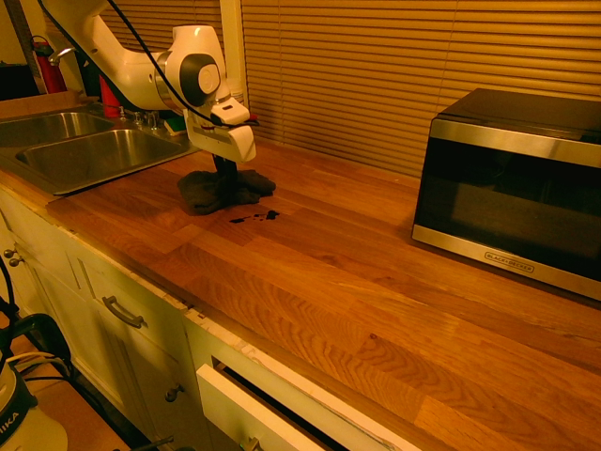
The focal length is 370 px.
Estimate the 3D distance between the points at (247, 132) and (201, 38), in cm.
17.5
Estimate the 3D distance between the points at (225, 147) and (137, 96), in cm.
18.6
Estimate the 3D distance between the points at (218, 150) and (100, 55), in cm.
27.1
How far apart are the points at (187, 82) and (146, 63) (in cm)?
8.0
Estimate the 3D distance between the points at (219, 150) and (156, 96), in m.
0.185
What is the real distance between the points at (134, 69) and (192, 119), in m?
0.197
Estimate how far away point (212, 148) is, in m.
0.794
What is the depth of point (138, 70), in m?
0.606
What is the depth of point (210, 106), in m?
0.705
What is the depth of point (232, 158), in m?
0.752
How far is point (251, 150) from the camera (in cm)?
72.9
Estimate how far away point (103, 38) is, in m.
0.562
